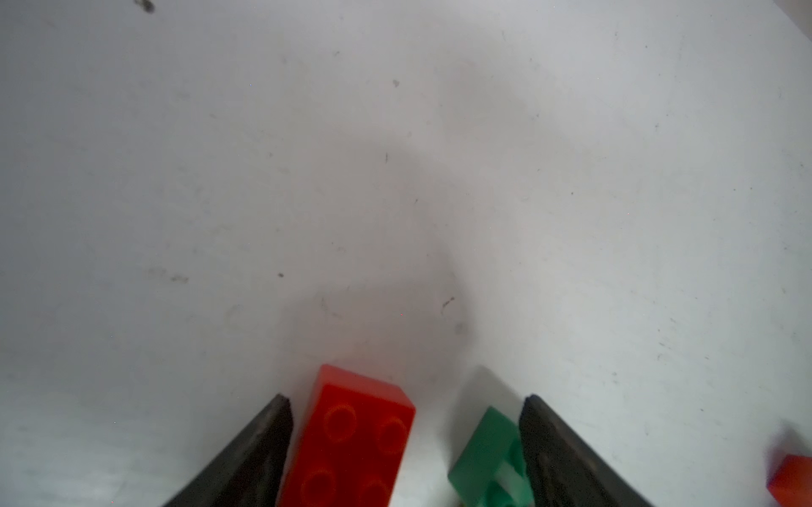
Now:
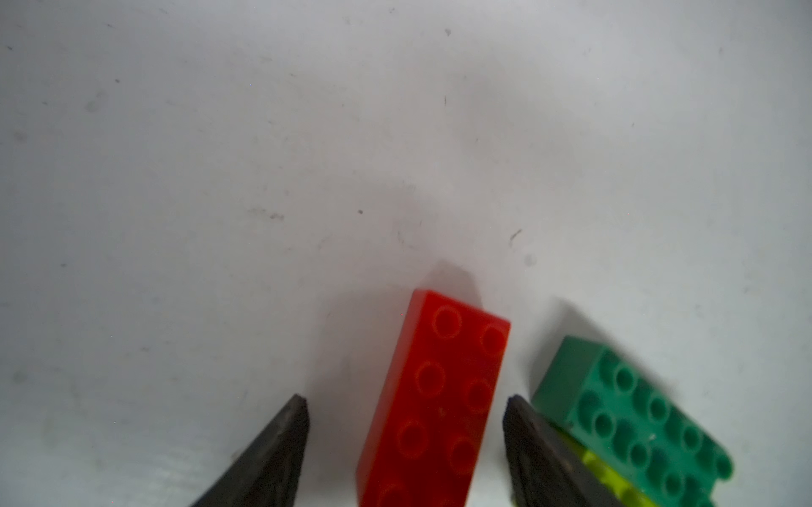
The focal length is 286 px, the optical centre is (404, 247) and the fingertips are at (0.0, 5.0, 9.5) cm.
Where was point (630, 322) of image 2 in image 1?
[551, 391]
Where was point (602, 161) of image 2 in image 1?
[539, 229]
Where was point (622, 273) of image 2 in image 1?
[548, 341]
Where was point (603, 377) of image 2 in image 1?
[513, 464]
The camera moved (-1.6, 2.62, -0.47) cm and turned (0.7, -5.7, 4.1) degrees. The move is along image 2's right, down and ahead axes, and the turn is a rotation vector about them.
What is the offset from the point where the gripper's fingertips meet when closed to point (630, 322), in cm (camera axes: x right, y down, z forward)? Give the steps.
Same point in image 1: (551, 391)
Lens distortion: small
Corrected for the turn = (551, 391) rotated by (-0.7, 5.7, -4.1) degrees = (601, 392)
Disparity in y = 392 - 322 = 70 px
Pixels from centre = 392 - 247 = 145 px
Depth = (focal length · move down - pixels from centre · move ahead) / disparity = (286 · 2.62 - 145 · (-0.47)) / 70 = (749.32 - (-68.15)) / 70 = 817.47 / 70 = 11.7 cm
Right of the camera ≈ 9.3 cm
Down from the camera ≈ 2.9 cm
Offset = (right, down, depth) - fingertips = (9.3, 2.9, 11.7) - (0.0, 5.0, 9.5) = (9.3, -2.1, 2.2) cm
If I closed now, would that point be between the fingertips? no
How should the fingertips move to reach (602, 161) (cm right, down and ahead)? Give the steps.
Same point in image 1: (539, 229)
Lens distortion: small
Corrected for the turn = (539, 229) rotated by (-0.7, 5.7, -4.1) degrees = (574, 220)
Disparity in y = 220 - 161 = 59 px
Pixels from centre = 220 - 247 = -27 px
Depth = (focal length · move down - pixels from centre · move ahead) / disparity = (286 · 2.62 - (-27) · (-0.47)) / 59 = (749.32 - 12.69) / 59 = 736.63 / 59 = 12.5 cm
Right of the camera ≈ 8.7 cm
Down from the camera ≈ -3.6 cm
Offset = (right, down, depth) - fingertips = (8.7, -3.6, 12.5) - (0.0, 5.0, 9.5) = (8.7, -8.6, 3.0) cm
If I closed now, would that point be between the fingertips? no
